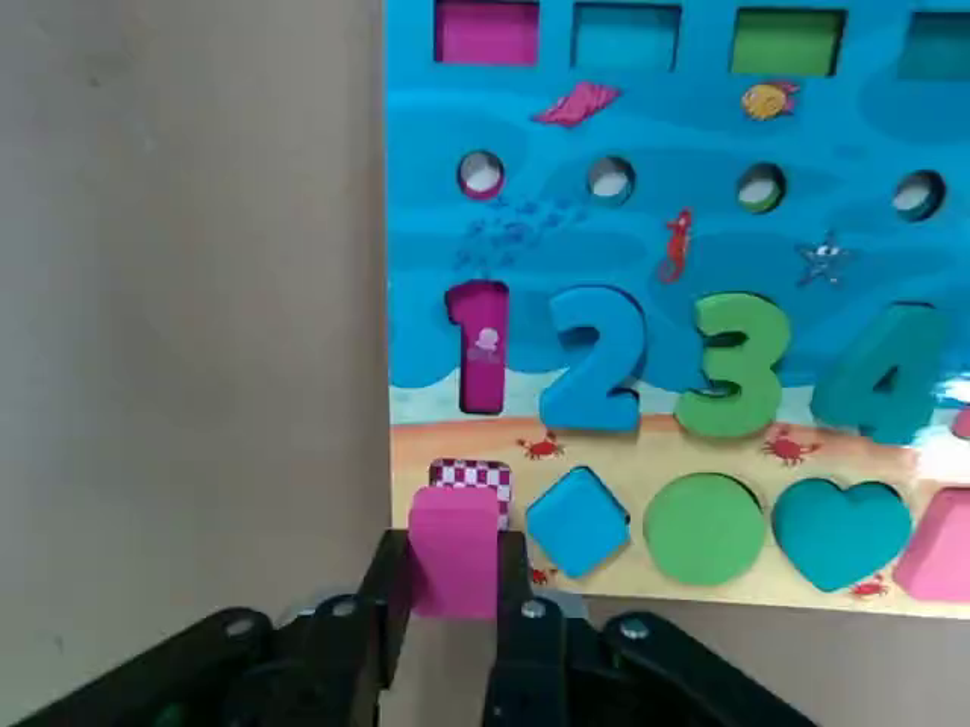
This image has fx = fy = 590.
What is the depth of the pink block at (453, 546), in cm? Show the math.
Physical size ≈ 3.1 cm
Endpoints: (453, 489), (453, 617)
Size in pixels = 617 − 489 = 128 px
Distance from the camera = focal length × physical size / size in pixels = 590 × 3.1 / 128 = 14.3 cm
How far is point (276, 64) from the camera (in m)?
0.145
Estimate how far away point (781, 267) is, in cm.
14.6
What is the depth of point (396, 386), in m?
0.163
